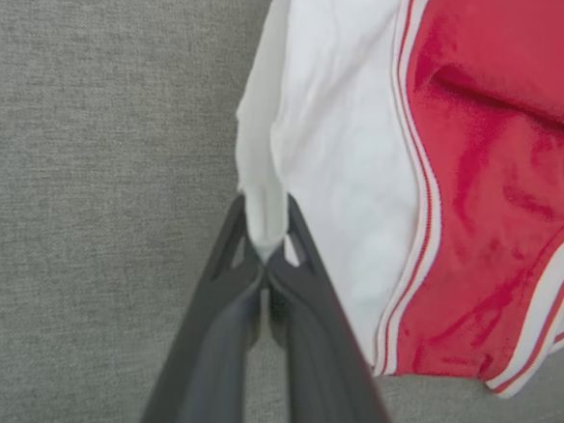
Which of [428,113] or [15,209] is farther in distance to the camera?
[428,113]

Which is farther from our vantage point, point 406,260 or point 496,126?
point 496,126

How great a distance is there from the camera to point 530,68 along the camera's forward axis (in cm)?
21.2

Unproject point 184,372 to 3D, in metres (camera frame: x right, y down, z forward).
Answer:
(-0.013, 0.022, 0.065)

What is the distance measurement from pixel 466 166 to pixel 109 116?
151mm

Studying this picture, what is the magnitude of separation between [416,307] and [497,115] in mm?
97

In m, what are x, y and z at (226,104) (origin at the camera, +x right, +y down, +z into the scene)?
(-0.021, -0.041, 0.176)

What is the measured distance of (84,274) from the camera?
0.511 ft

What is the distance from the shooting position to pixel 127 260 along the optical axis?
0.162 m

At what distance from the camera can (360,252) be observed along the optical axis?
6.85 inches

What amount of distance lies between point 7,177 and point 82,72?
44 mm

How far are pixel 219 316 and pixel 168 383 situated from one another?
13mm

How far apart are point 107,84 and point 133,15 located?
2.8 cm

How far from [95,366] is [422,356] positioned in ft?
0.413

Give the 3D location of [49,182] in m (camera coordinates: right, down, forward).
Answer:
(-0.078, -0.010, 0.152)

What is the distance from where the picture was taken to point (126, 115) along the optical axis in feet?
0.531

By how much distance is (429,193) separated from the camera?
7.16 inches

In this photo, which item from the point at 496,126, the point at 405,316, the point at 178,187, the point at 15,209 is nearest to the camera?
the point at 15,209

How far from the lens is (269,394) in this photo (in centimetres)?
18.1

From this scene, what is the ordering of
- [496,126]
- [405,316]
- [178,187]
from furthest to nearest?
[496,126] → [405,316] → [178,187]

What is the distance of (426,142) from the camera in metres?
0.202

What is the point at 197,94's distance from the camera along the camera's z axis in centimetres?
17.2
